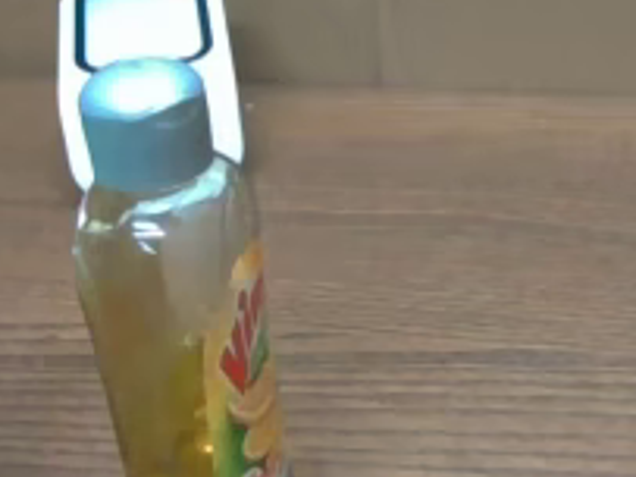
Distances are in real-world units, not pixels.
What is the Euclidean distance between the spot at pixel (346, 393) and the spot at pixel (333, 20)?

Just about 12.3 in.

is the camera less than 17 in away from the spot at pixel (462, 136)
(Y/N)

N

Is the gap between the camera and the spot at pixel (333, 20) smaller than 10 in? (Y/N)

N

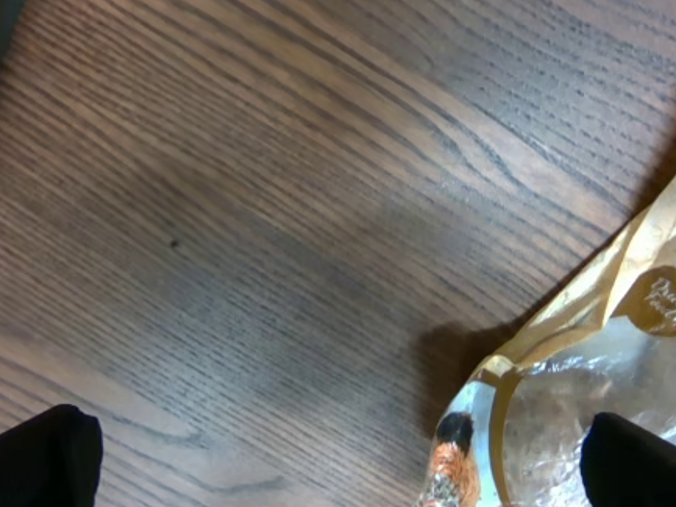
What is the Euclidean distance between the spot at pixel (487, 66) and the spot at pixel (473, 440)?

Just about 5.0 in.

is the camera less than 20 in away from the spot at pixel (202, 456)
(Y/N)

Y

Is the gap between the camera and the spot at pixel (611, 95) smaller than 10 in? (Y/N)

Y

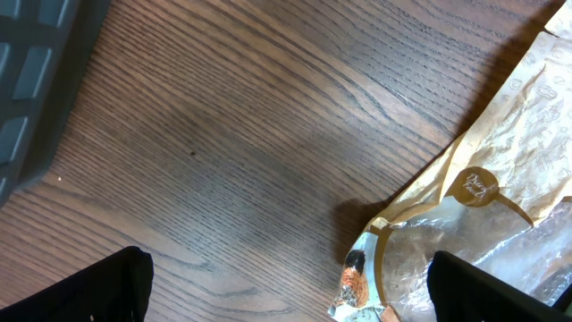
What is the Euclidean distance between the spot at pixel (374, 213) and the spot at pixel (180, 22)?

Just about 6.7 in.

is the camera less than 4 in away from the spot at pixel (374, 213)
(Y/N)

N

Is the gap between the camera and the spot at pixel (206, 124) smaller than 3 in? (Y/N)

N

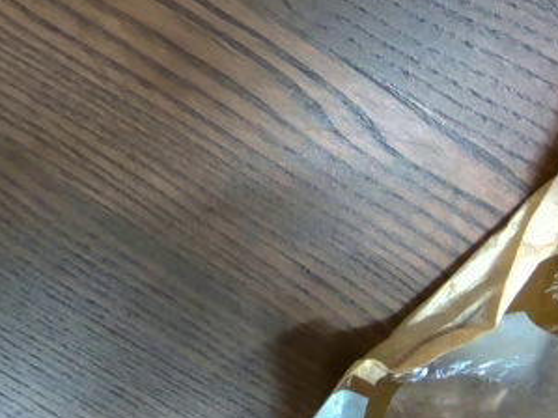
What is the Euclidean distance between the spot at pixel (460, 292) and the spot at pixel (107, 73)?

Just about 4.9 in.

is the camera less than 4 in away from the spot at pixel (338, 312)
(Y/N)

N

Is the gap between the camera and the spot at pixel (495, 66) smaller than 15 in? (Y/N)

Y

